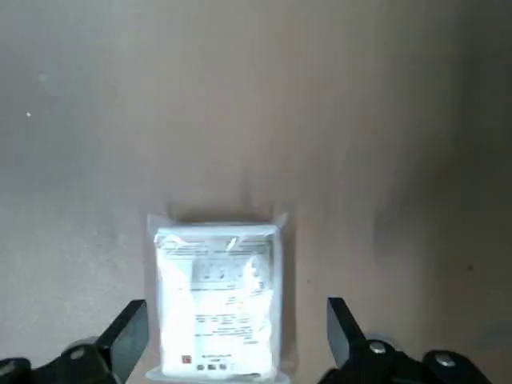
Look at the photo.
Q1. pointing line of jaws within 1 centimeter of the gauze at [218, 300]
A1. Nope

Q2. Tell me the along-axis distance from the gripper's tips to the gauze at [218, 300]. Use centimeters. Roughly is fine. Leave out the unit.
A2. 3

